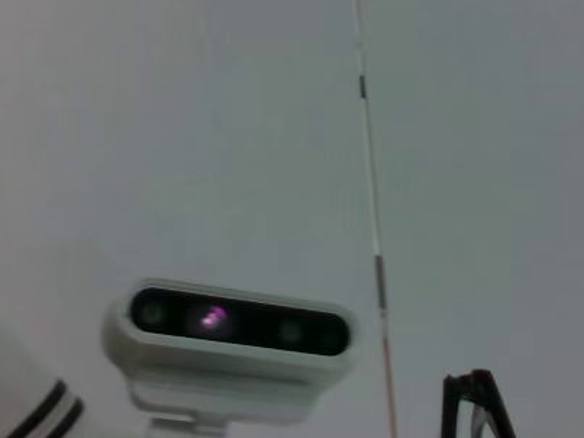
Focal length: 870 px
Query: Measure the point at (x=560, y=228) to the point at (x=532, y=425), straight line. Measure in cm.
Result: 18.0 cm
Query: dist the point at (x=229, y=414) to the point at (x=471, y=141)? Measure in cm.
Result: 48.2 cm
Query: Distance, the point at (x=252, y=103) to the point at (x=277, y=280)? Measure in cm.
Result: 15.0 cm
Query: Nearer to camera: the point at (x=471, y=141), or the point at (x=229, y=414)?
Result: the point at (x=229, y=414)
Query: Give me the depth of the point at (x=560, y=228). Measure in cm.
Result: 74.6 cm
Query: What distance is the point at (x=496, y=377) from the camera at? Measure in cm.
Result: 76.9 cm
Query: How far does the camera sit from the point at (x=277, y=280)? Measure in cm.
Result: 74.3 cm
